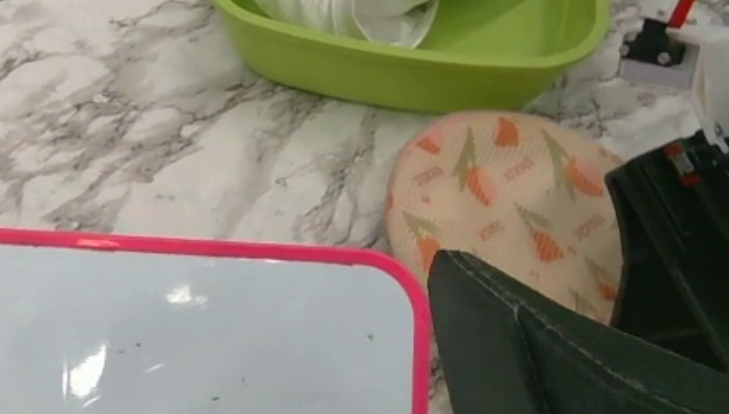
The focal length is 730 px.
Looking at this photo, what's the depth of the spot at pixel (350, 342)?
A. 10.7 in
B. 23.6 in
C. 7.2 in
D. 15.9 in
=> A.
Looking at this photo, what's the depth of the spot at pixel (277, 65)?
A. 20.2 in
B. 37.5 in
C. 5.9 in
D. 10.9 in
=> A.
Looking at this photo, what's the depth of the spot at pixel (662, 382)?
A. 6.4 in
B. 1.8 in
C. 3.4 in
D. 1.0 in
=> C.
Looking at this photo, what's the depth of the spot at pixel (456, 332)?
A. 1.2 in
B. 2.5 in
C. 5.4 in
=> C.
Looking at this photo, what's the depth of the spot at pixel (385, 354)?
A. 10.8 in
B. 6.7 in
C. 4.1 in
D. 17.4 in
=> A.
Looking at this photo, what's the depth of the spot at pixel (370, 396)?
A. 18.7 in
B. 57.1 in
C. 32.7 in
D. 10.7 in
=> D.
